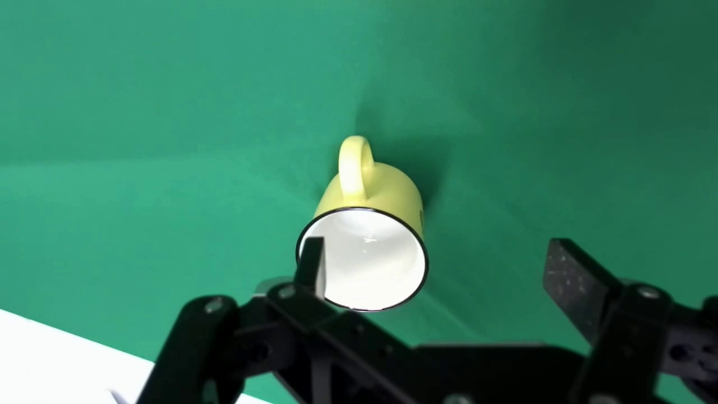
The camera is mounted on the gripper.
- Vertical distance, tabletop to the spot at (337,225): 1.3 inches
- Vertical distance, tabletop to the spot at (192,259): 0.0 inches
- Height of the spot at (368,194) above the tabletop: 2.5 inches
